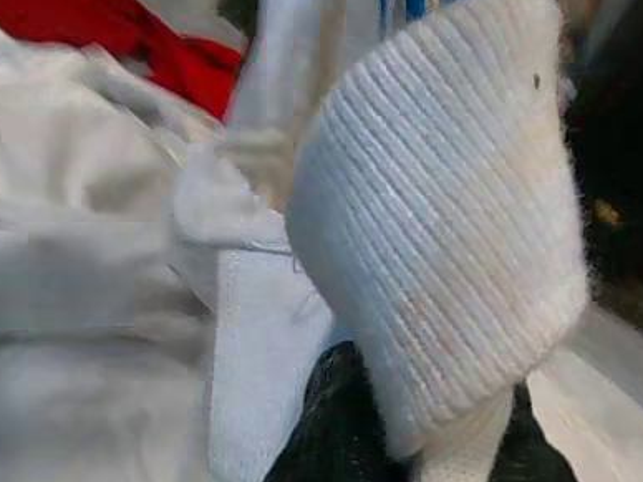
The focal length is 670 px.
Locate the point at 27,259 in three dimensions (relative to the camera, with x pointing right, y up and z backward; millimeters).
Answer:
(-132, -9, -305)

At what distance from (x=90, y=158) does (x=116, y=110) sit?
4.1 cm

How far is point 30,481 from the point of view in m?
0.273

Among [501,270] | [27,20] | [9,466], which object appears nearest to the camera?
[501,270]

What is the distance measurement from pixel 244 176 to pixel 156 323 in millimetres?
199

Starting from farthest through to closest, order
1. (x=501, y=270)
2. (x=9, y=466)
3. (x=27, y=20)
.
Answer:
(x=27, y=20) > (x=9, y=466) > (x=501, y=270)

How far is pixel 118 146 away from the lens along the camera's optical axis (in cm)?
36.9

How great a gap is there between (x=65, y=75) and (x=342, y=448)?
429 mm

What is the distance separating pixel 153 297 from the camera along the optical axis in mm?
319

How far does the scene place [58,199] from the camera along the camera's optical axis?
0.333 meters

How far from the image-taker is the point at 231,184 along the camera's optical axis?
0.136m

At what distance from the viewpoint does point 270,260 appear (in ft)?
0.395

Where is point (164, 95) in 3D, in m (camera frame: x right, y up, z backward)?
(-0.122, 0.113, -0.537)

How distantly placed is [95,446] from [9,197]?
123 millimetres

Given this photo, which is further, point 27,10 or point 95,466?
point 27,10

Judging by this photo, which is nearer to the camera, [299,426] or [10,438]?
[299,426]

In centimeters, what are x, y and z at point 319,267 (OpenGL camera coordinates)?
(0.0, -0.3, -6.3)

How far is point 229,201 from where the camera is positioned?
132mm

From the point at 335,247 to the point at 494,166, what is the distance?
0.052ft

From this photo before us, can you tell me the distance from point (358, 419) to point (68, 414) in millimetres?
263

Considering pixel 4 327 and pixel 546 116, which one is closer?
pixel 546 116

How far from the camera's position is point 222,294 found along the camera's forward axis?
0.118 metres

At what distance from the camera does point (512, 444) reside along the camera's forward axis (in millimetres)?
64
